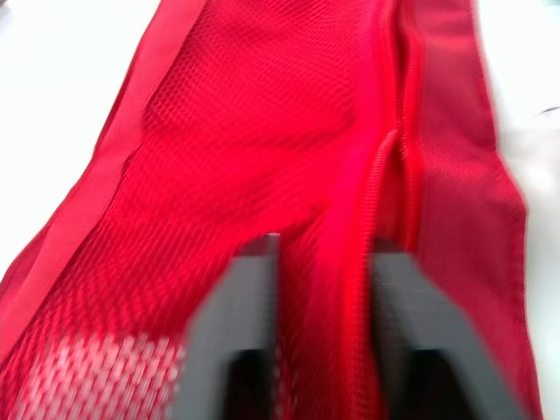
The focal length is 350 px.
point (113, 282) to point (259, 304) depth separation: 0.03 m
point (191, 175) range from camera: 0.12 m
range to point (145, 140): 0.13 m
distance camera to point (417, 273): 0.07 m
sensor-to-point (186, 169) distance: 0.12 m
